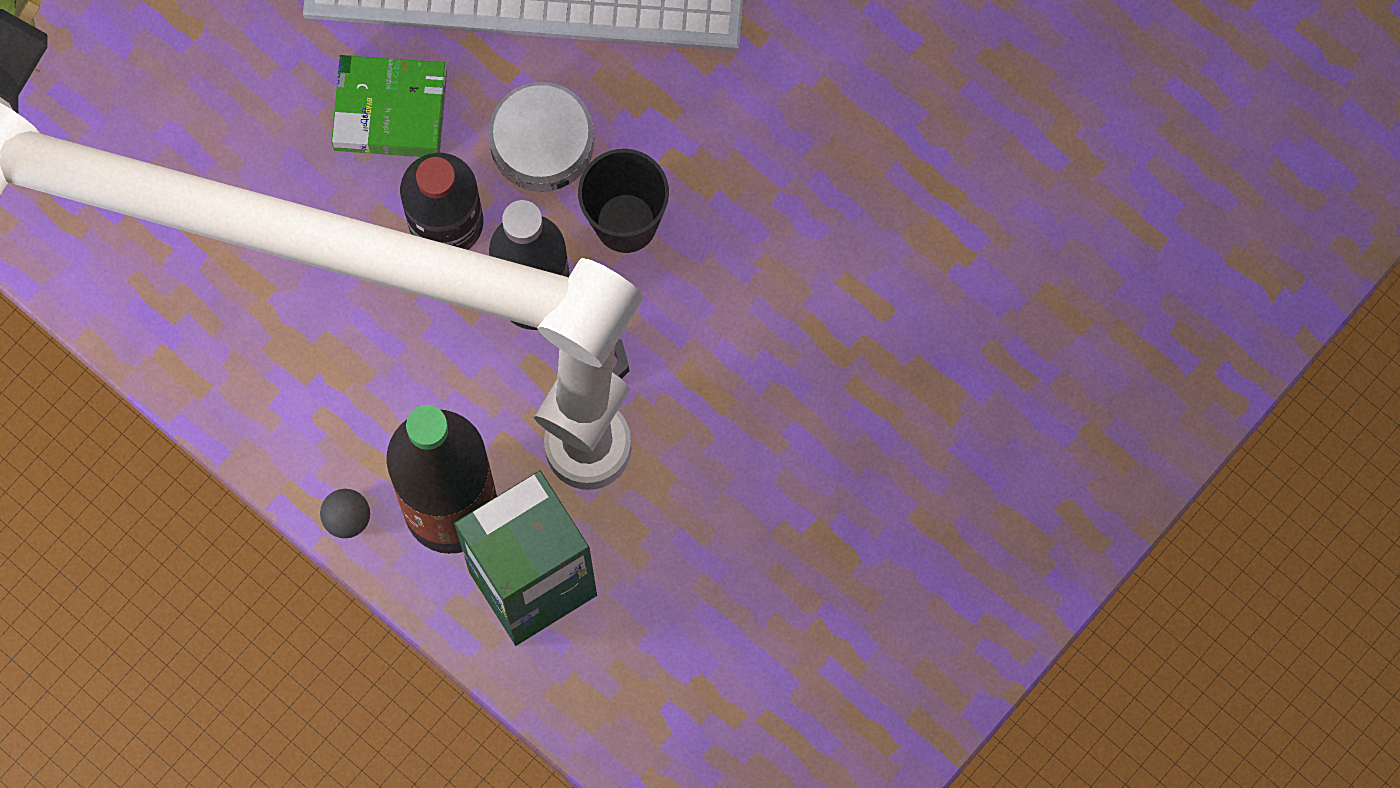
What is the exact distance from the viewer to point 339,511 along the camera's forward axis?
3644 mm

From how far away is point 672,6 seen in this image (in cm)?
376.0

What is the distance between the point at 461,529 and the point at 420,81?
1.459 ft

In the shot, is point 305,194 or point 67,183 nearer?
point 67,183

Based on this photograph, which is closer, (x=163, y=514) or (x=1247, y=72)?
(x=1247, y=72)

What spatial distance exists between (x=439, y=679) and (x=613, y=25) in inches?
31.87

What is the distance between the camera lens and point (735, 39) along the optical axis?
375.6cm

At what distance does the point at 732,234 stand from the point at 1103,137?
0.313 metres

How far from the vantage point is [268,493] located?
3688mm

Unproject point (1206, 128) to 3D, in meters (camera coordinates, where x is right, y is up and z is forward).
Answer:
(0.413, 0.216, 3.751)

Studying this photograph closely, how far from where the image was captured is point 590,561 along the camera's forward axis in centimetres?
352.3

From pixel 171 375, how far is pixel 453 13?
37.5 cm

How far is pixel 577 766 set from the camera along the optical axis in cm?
363.6

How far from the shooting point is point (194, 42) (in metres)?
3.774

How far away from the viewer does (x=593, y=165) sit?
365.4cm

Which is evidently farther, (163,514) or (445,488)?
(163,514)

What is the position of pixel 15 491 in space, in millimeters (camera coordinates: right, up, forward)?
(-647, -92, 4353)
